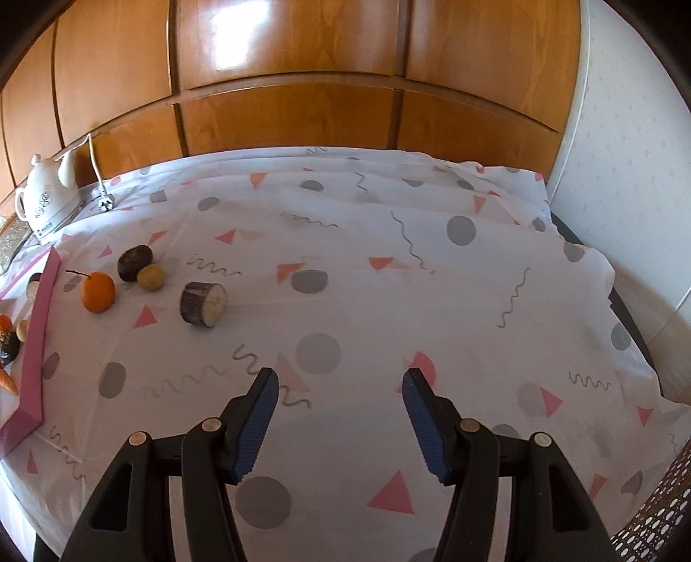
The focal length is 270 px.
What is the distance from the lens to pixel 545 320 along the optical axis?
19.7 centimetres

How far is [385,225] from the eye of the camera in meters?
0.265

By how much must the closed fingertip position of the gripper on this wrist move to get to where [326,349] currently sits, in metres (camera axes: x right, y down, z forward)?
(-0.010, -0.004, 0.047)

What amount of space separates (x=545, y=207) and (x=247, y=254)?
46.5 centimetres

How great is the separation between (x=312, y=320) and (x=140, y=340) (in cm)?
14.3

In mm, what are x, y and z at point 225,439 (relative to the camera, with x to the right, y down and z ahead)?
(-36, 43, 69)

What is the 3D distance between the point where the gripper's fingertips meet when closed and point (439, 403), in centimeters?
5.5

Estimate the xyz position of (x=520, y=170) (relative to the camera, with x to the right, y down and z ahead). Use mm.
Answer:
(288, -209, 313)

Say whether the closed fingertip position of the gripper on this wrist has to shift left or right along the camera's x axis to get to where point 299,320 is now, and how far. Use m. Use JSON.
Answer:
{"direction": "left", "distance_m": 0.031}

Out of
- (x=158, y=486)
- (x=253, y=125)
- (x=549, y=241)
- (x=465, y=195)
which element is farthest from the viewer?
(x=253, y=125)

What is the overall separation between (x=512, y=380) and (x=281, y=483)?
0.170 m

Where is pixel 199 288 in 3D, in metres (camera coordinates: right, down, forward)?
(-0.101, -0.010, 0.171)

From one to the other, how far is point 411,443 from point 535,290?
0.200 metres

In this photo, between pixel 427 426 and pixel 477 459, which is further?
pixel 427 426

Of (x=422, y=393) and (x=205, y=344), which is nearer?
(x=422, y=393)

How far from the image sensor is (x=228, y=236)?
10.24 inches

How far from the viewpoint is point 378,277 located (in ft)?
0.738

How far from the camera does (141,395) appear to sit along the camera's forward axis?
137mm

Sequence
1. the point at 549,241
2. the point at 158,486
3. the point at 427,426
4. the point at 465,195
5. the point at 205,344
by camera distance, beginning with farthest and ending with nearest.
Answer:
1. the point at 465,195
2. the point at 549,241
3. the point at 205,344
4. the point at 427,426
5. the point at 158,486

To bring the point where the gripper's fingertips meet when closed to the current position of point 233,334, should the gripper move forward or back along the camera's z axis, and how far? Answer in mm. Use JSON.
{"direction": "forward", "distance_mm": 51}

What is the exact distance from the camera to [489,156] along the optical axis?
1.298ft

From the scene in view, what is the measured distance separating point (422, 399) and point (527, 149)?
1.854 feet

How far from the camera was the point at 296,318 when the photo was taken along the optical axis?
193 mm

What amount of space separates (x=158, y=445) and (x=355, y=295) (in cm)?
17.2

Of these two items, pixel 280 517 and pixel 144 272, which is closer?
pixel 280 517

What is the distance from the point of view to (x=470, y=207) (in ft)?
1.027

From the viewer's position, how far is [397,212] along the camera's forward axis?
258mm
